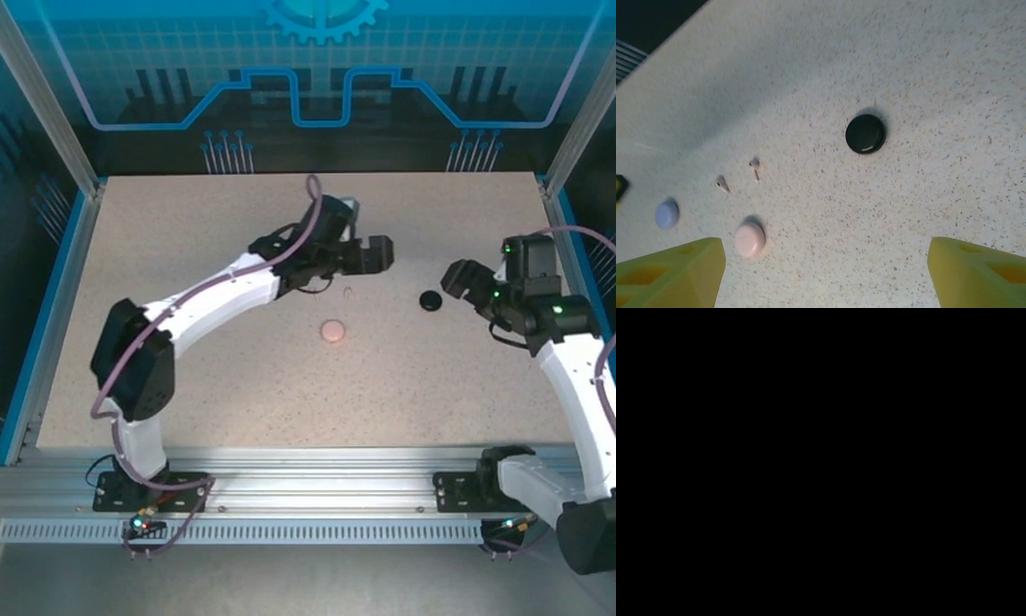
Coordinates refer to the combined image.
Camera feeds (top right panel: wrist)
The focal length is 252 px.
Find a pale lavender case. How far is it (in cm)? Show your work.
Position in the image: (666, 214)
Endpoints: (667, 202), (667, 228)
Size in pixels = 228 - 202 = 26 px
Real size ≈ 4.5 cm
Depth = focal length * real size / size in pixels = 252 * 4.5 / 26 = 43.6 cm
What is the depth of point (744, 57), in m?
0.43
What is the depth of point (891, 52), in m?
0.31
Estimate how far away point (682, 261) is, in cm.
7.2
